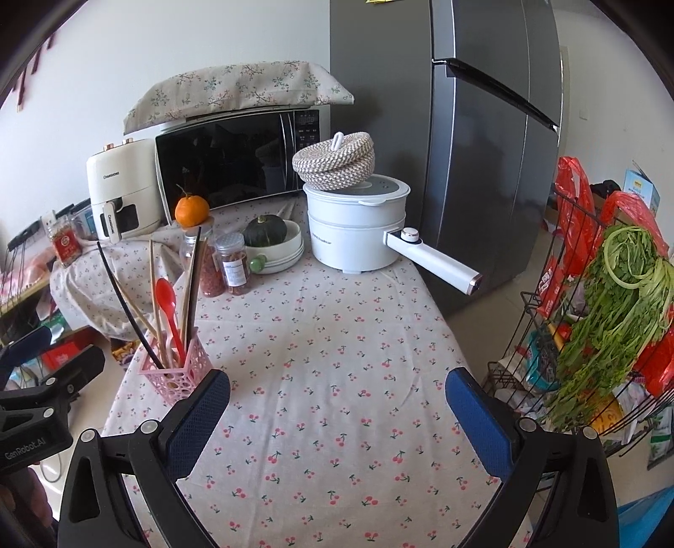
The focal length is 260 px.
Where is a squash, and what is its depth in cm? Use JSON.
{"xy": [270, 240], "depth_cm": 54.7}
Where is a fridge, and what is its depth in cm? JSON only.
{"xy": [464, 148], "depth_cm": 48.9}
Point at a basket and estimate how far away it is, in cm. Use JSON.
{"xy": [177, 371], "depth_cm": 24.8}
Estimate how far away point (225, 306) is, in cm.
49.0
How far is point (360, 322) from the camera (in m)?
0.46
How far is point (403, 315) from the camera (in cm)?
47.1
